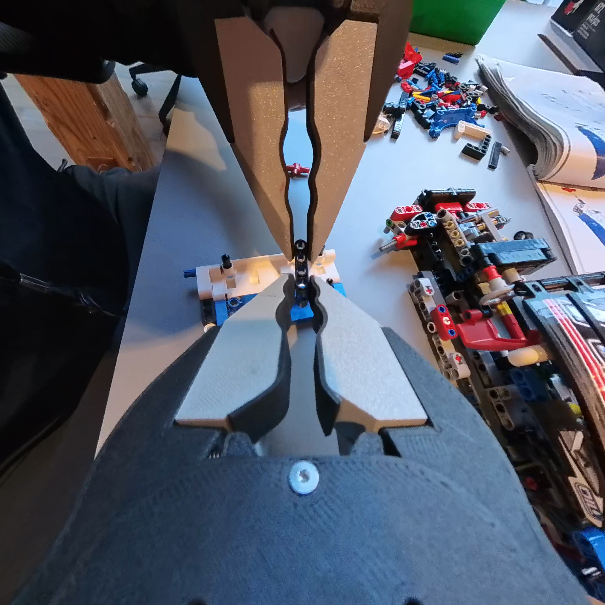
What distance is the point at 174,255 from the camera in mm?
184

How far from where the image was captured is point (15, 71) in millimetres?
261

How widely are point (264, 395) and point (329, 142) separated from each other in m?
0.112

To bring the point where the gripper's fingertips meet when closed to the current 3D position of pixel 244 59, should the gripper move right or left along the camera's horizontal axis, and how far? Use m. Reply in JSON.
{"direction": "left", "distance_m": 0.023}

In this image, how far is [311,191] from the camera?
13.3 cm

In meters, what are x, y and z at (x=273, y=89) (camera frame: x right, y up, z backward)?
(-0.012, 0.090, -0.107)

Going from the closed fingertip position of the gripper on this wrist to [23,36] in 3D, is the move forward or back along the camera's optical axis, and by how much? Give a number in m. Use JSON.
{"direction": "forward", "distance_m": 0.082}

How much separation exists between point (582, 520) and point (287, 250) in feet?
0.572

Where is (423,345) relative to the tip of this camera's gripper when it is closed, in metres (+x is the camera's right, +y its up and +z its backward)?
(0.085, -0.044, -0.025)

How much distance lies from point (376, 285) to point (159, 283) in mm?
156

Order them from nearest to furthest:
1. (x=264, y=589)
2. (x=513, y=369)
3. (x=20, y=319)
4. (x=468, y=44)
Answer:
(x=264, y=589)
(x=513, y=369)
(x=20, y=319)
(x=468, y=44)

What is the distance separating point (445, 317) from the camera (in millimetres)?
166

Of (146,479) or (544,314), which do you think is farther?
(544,314)

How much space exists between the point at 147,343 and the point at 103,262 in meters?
0.133

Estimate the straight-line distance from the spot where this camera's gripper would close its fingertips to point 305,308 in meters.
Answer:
0.024

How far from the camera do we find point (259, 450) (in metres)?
0.135

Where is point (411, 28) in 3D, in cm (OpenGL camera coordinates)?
(16.8, 42.4, -39.2)

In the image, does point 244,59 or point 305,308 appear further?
point 305,308

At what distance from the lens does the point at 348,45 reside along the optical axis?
0.338 feet

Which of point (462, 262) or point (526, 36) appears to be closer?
point (462, 262)

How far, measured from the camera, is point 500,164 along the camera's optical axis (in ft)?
0.918

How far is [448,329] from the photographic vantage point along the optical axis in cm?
16.3

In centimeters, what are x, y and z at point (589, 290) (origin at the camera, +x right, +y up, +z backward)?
(14.4, 0.6, -12.7)

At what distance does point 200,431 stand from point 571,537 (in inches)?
6.58

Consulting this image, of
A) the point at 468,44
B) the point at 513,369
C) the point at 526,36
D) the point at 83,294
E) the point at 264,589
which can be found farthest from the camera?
the point at 526,36

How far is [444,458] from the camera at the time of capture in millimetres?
57

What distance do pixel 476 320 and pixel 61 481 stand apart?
0.317 metres
